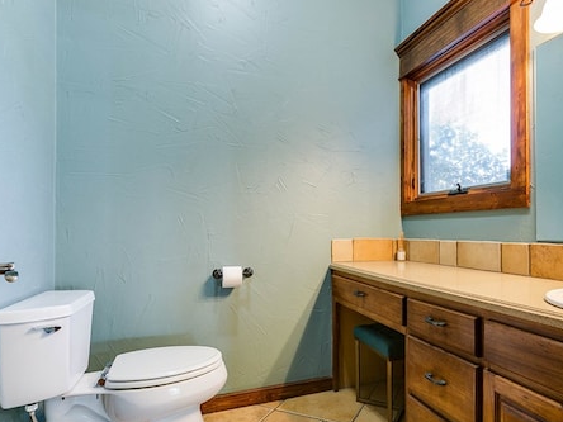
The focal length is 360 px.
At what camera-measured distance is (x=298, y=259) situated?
2097 millimetres

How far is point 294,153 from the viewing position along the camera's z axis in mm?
2112

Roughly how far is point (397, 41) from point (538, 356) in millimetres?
2143

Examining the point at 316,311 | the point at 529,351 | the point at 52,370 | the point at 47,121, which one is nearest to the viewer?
the point at 529,351

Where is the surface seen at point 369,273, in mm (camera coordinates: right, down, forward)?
(430, 300, 1662)

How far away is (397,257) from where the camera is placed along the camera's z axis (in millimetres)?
2190

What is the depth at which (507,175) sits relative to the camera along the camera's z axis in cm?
156

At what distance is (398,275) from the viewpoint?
1510 millimetres

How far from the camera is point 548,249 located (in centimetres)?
131

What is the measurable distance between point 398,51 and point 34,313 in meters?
2.35

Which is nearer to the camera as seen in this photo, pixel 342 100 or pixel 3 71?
pixel 3 71

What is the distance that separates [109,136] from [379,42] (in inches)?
66.6

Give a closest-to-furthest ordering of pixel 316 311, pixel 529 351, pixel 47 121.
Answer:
1. pixel 529 351
2. pixel 47 121
3. pixel 316 311

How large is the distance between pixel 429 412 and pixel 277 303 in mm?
1031

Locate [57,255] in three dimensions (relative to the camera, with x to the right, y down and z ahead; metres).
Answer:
(-1.03, 0.21, 1.82)

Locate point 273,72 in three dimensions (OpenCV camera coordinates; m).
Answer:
(-0.03, -0.78, 2.11)

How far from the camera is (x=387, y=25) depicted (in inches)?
91.5

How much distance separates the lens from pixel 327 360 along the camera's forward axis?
6.93 ft

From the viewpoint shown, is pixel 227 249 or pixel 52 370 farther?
pixel 227 249

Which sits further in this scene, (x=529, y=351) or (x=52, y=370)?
(x=52, y=370)

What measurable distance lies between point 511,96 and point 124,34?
1.87 meters

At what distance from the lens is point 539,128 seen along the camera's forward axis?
1.39 meters

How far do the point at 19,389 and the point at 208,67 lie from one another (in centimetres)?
162
